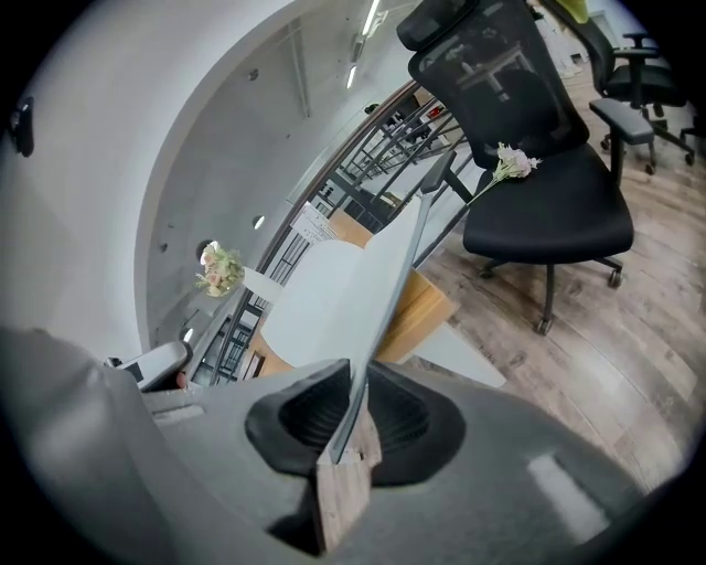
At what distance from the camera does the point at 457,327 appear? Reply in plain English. I'd estimate 786 mm.
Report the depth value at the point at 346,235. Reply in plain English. It's roughly 443 mm from the lens.
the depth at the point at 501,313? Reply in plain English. Its depth is about 623 mm.
